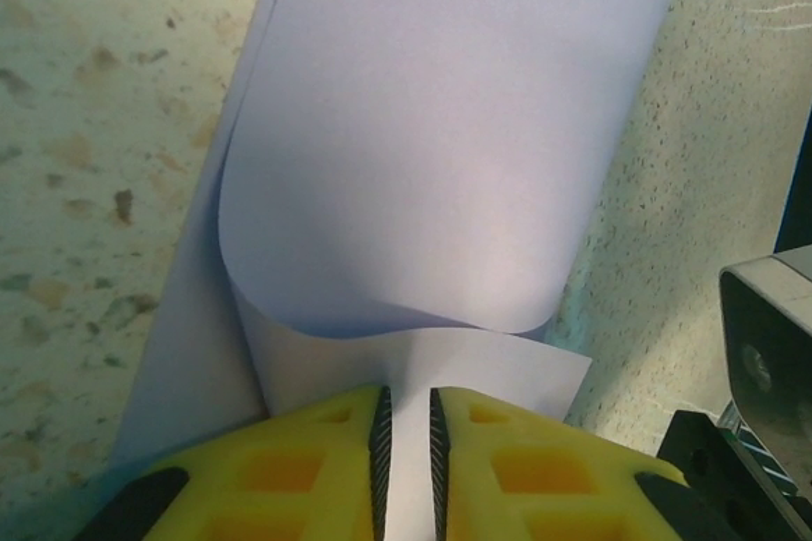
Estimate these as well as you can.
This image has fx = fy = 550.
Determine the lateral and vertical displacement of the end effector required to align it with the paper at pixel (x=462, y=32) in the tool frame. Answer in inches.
0.3 inches to the right and 2.3 inches up
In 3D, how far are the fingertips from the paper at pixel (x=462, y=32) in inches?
About 2.6 inches
